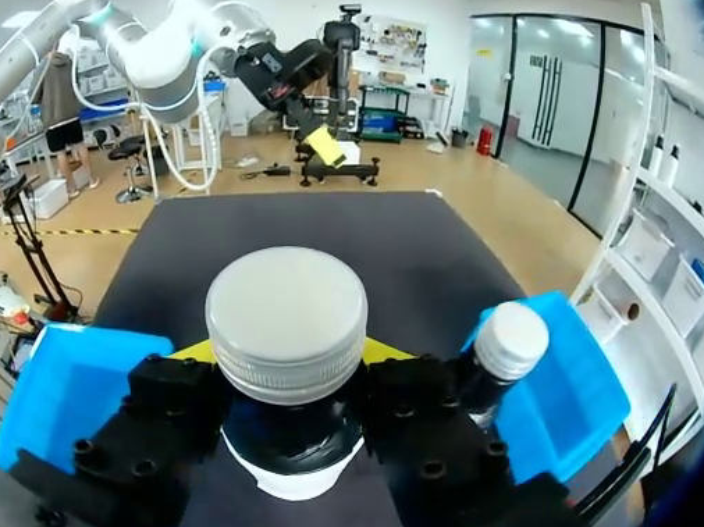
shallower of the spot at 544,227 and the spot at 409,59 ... spot at 544,227
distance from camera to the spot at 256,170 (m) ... 2.53
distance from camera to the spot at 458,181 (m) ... 2.89
